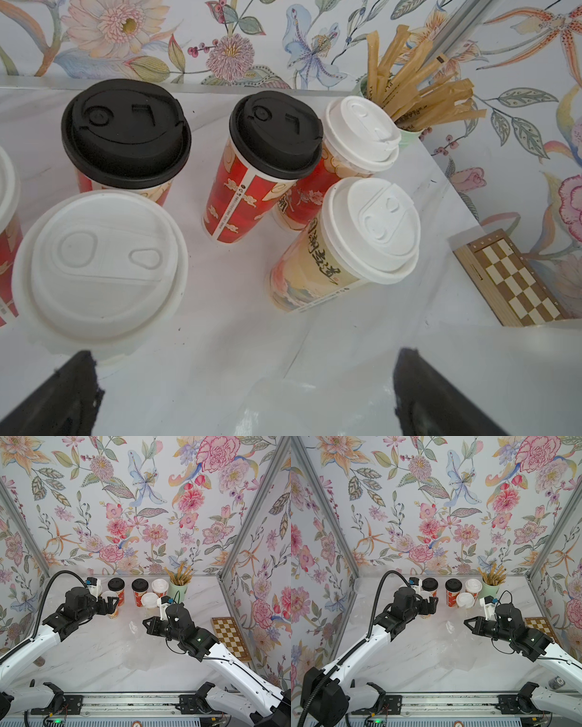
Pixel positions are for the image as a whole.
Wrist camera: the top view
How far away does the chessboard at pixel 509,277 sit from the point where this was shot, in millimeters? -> The camera is 583 millimeters from the chessboard at pixel 509,277.
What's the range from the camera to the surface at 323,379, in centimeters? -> Roughly 37.9 centimeters.
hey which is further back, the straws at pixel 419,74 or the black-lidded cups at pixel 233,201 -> The straws, it's more distant.
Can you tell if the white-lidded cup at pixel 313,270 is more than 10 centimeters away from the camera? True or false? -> true
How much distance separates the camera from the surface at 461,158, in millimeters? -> That's 752 millimeters.
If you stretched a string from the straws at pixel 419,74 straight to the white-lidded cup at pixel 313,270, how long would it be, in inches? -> About 12.2 inches apart.
